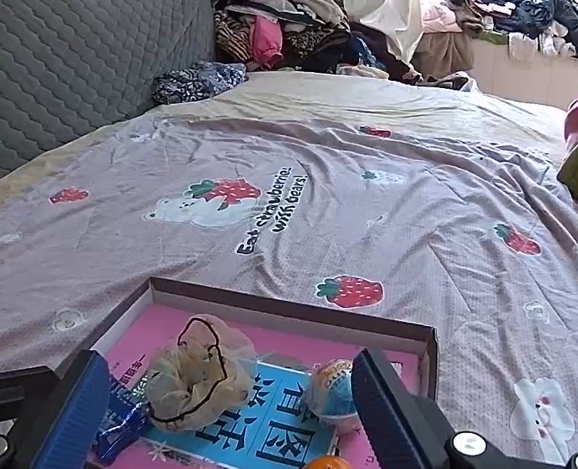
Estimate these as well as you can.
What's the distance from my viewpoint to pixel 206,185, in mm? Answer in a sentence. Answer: In this image, the depth of pixel 206,185 is roughly 712 mm.
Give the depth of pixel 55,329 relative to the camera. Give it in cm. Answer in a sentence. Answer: Seen from the camera, pixel 55,329 lies at a depth of 40.6 cm.
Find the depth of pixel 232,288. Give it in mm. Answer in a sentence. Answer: In this image, the depth of pixel 232,288 is roughly 498 mm.
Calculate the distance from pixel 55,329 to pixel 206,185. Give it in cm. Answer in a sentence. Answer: The distance of pixel 55,329 from pixel 206,185 is about 37.0 cm.
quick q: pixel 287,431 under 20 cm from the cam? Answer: no
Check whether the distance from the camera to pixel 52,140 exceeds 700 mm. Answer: yes
